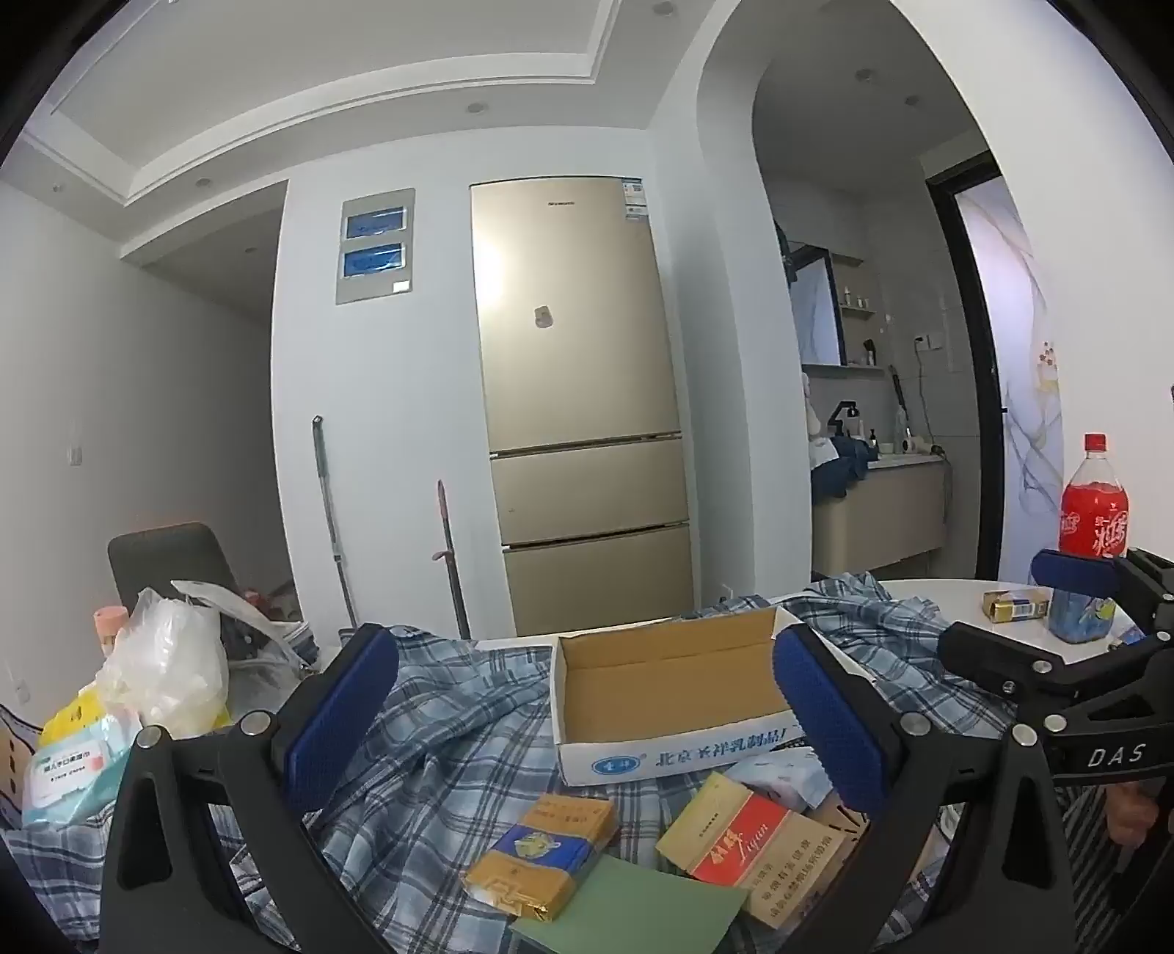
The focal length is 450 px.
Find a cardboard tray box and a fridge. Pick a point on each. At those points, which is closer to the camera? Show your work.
Cardboard tray box: at (650, 700), depth ≈ 36.9 cm
Fridge: at (577, 362), depth ≈ 116.9 cm
Compare the depths: 36.9 < 116.9
Closer to the camera: cardboard tray box
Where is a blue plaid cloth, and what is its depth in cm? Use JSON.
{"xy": [454, 756], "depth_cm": 29.8}
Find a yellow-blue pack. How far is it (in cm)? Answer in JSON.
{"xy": [527, 875], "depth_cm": 16.4}
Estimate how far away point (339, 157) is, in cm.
139.8
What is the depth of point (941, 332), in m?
1.538
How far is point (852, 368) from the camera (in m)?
1.847
